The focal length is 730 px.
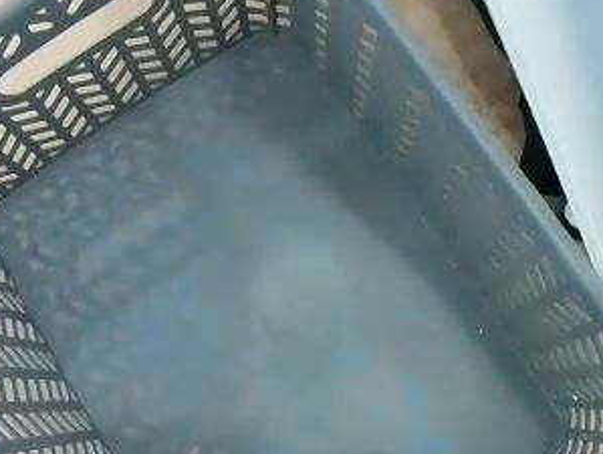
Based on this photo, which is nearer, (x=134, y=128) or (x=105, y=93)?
(x=105, y=93)

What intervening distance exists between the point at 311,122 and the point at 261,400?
0.489 feet

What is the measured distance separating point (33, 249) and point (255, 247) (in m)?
0.124

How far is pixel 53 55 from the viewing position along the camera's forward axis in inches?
16.19

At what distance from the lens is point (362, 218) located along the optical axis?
14.91 inches

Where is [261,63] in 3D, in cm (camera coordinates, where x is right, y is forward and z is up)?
(-2.4, 40.0, 9.1)

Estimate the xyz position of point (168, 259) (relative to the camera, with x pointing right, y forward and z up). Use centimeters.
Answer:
(-7.0, 37.9, -1.7)

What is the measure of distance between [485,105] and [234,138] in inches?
5.48

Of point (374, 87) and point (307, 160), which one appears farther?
point (307, 160)

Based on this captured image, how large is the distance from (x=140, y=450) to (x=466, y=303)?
18.4cm

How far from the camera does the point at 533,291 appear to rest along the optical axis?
289mm

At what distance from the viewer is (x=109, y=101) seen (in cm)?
38.1

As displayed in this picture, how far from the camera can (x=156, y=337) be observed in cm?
37.0

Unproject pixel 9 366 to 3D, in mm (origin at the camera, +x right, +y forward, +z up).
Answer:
(-134, 310, -61)

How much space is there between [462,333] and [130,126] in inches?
8.34

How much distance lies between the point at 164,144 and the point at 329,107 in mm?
92

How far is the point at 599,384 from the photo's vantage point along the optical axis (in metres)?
0.275

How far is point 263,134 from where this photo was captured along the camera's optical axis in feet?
1.284

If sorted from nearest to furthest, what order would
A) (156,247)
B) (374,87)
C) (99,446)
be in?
1. (374,87)
2. (99,446)
3. (156,247)

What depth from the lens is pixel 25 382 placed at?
31.4cm

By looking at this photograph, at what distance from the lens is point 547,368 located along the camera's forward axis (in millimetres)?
330

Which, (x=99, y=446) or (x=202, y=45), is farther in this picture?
(x=202, y=45)

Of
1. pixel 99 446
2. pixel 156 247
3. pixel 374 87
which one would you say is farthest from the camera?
pixel 156 247
